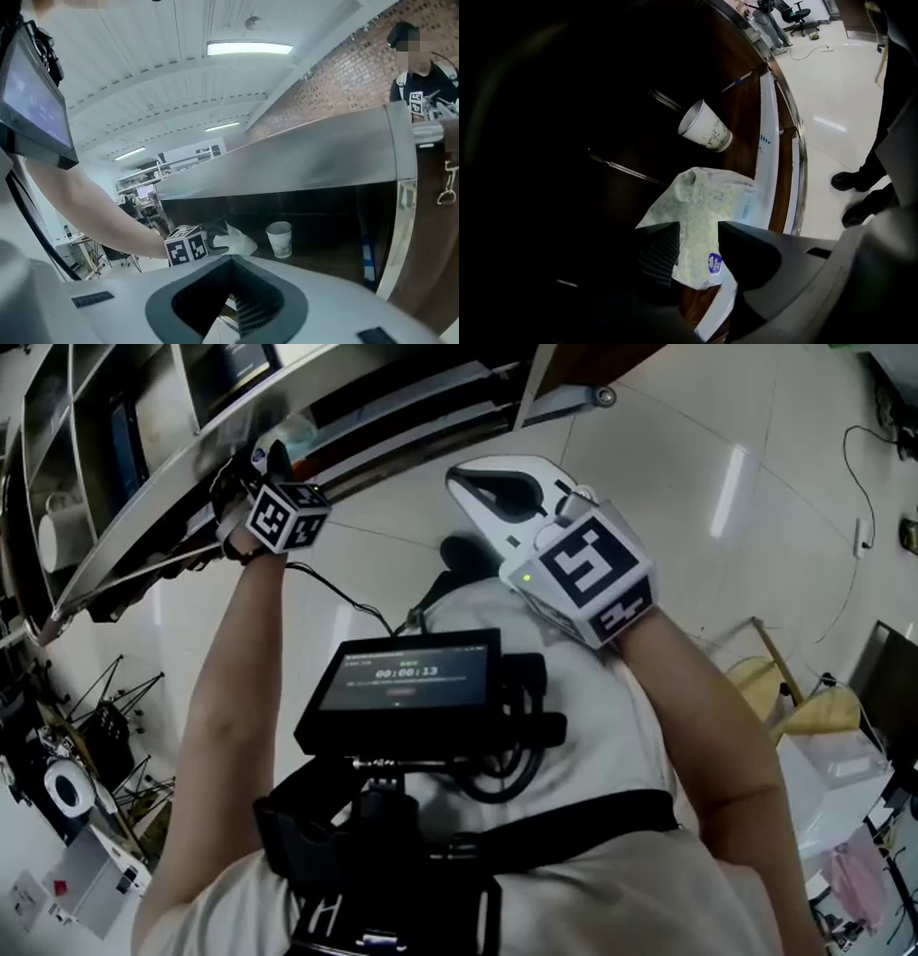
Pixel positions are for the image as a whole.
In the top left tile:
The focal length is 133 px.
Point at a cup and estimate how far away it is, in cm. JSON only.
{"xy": [279, 238], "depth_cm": 32.2}
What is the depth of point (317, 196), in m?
0.49
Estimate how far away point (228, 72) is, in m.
2.03
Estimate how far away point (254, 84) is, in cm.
261.7
